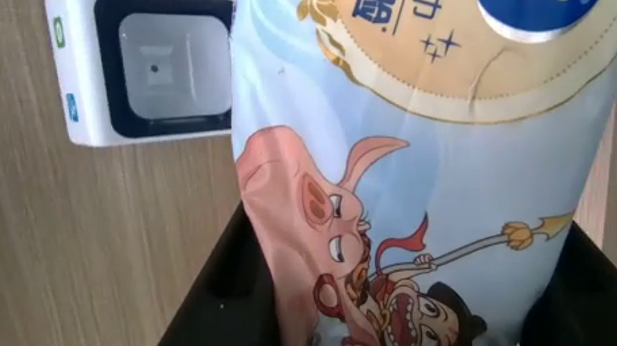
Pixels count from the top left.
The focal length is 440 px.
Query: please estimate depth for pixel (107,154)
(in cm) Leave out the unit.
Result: 33.4
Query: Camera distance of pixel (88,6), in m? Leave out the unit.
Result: 0.272
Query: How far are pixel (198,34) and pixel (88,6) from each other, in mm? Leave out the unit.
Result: 63
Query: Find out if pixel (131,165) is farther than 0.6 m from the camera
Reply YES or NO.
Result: NO
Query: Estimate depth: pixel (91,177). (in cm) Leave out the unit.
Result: 33.2
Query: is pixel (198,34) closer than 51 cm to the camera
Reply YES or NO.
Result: YES
